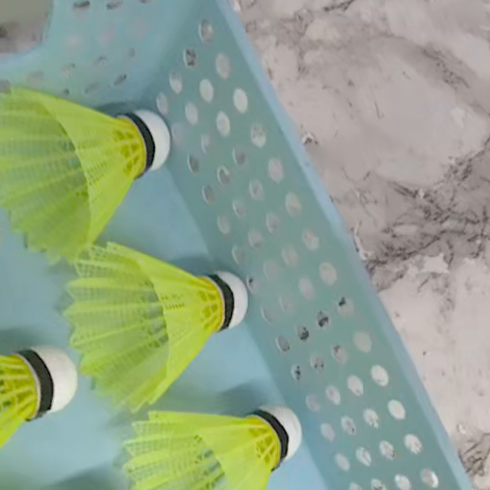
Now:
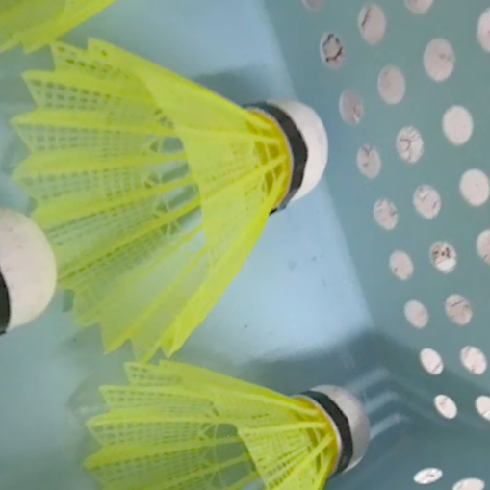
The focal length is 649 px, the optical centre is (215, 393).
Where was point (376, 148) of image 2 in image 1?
[331, 426]
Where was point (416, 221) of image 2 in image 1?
[360, 467]
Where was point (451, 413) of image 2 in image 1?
out of view
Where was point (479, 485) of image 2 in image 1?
out of view
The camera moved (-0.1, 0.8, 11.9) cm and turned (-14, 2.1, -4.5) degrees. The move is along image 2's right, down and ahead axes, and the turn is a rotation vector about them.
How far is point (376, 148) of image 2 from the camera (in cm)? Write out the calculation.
Same point in image 1: (331, 426)
Lens distortion: small, but non-square pixels can throw off triangulation
Depth ≈ 18.5 cm
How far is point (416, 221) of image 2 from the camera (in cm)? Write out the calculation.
Same point in image 1: (360, 467)
Lens distortion: small, but non-square pixels can throw off triangulation
Depth ≈ 18.6 cm
